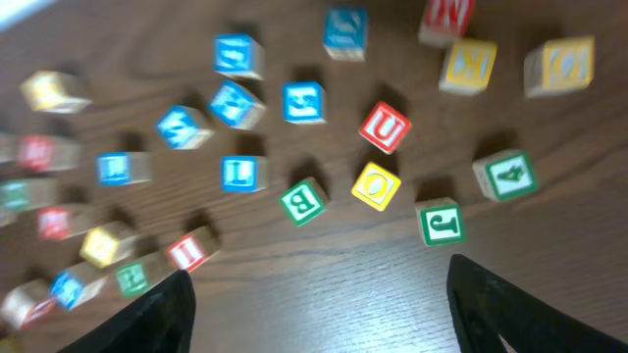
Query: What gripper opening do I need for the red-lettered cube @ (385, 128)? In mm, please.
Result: 32
